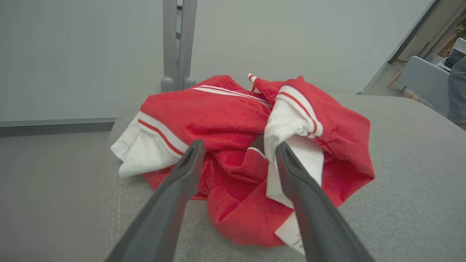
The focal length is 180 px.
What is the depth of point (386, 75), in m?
2.41
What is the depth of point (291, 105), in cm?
15.4
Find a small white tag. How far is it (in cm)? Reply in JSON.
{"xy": [287, 232], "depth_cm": 13.1}
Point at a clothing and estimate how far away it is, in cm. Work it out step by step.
Position in the image: (217, 113)
Edge pixels: (209, 218), (291, 79)
Span in pixels = √((291 - 209)² + (218 - 79)²) = 161 px
Real span ≈ 14.5 cm
Depth = focal length × real span / span in pixels = 180 × 14.5 / 161 = 16.2 cm
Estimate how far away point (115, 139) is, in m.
0.26
